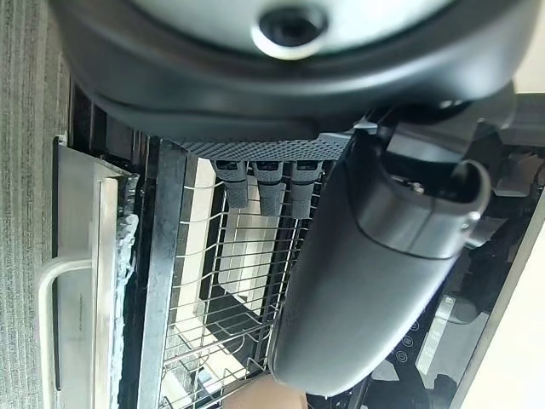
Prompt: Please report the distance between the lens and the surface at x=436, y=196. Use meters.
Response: approximately 0.054 meters

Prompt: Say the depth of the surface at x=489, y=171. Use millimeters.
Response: approximately 271 millimeters

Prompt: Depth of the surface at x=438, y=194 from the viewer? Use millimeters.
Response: approximately 54 millimeters

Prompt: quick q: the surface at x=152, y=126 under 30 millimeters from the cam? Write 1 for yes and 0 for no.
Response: 0

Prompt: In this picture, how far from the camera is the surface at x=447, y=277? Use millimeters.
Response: approximately 298 millimeters

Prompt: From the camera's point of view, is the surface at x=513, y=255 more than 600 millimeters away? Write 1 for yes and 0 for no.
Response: 0

